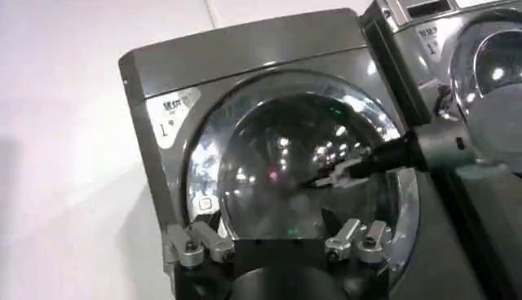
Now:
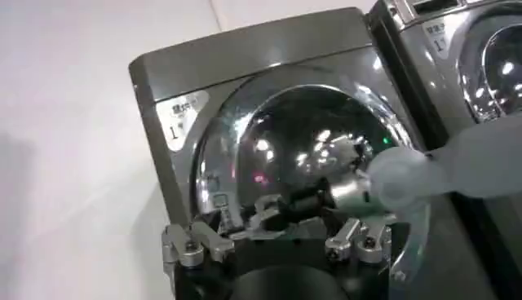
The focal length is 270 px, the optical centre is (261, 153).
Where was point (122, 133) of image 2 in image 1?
[112, 131]
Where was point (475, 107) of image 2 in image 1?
[467, 111]
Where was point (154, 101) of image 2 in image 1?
[144, 97]
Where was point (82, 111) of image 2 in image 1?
[71, 108]
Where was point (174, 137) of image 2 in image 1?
[164, 134]
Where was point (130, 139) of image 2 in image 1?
[120, 138]
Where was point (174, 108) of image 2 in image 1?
[165, 104]
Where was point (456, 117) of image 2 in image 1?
hidden
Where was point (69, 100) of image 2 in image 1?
[58, 97]
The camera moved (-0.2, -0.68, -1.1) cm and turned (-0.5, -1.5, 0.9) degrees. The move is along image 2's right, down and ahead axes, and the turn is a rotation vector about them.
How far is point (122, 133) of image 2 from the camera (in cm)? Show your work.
In image 1: (112, 131)
Lens distortion: small
With the camera's turn undone = (112, 131) rotated by (0.5, 1.5, -0.9) degrees = (121, 131)
Parallax in y = 131 - 133 = -2 px, too small to triangulate
Depth by eye ≈ 139.7 cm
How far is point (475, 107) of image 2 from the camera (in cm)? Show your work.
In image 1: (467, 111)
Lens distortion: small
With the camera's turn undone = (467, 111) rotated by (0.5, 1.5, -0.9) degrees = (478, 104)
Parallax in x = 478 - 475 = 3 px, too small to triangulate
Depth by eye ≈ 81.0 cm
